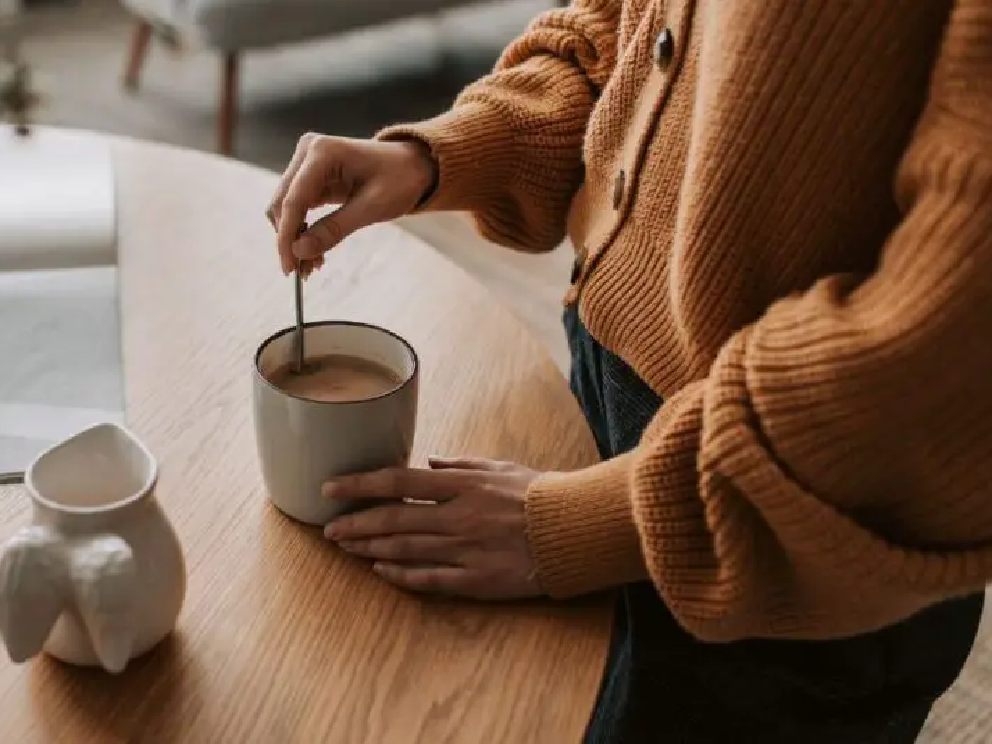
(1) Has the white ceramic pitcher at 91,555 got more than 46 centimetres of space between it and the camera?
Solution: yes
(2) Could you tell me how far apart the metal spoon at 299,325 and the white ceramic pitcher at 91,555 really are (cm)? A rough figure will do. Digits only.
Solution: 21
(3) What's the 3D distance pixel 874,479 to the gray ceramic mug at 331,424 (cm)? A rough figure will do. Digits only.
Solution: 28
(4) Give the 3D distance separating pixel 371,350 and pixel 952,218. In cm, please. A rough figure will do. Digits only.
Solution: 34
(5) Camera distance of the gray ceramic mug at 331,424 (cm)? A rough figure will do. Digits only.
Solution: 105
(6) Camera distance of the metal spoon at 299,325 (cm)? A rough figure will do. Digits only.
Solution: 110
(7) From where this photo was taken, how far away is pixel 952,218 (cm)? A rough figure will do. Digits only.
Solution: 91
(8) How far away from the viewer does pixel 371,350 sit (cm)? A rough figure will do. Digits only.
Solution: 112
